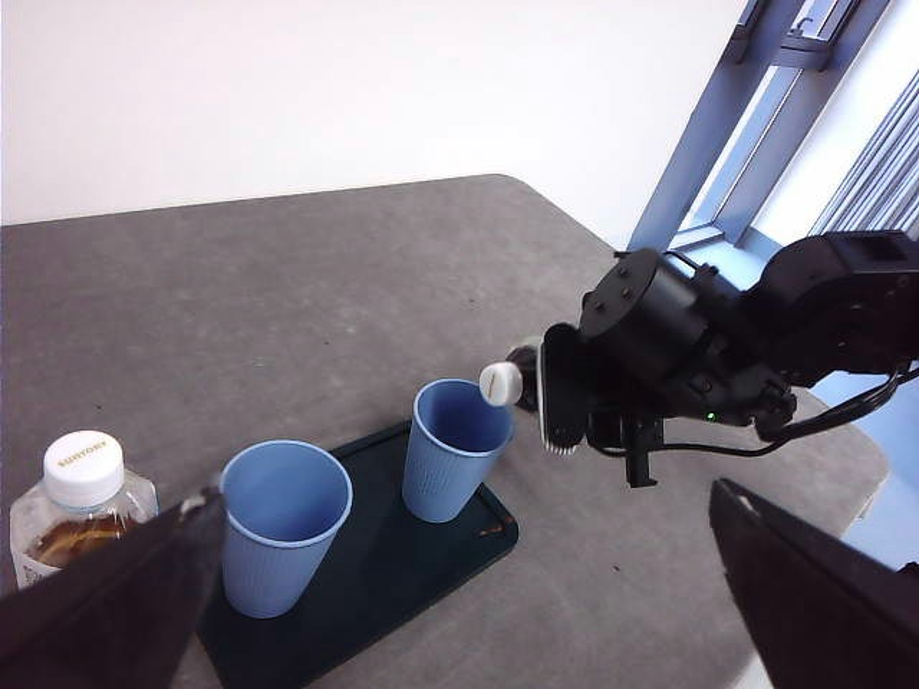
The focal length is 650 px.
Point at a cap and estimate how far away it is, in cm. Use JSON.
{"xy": [501, 382], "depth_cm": 44.2}
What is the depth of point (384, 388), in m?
0.693
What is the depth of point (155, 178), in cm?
78.6
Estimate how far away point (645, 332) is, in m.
0.365
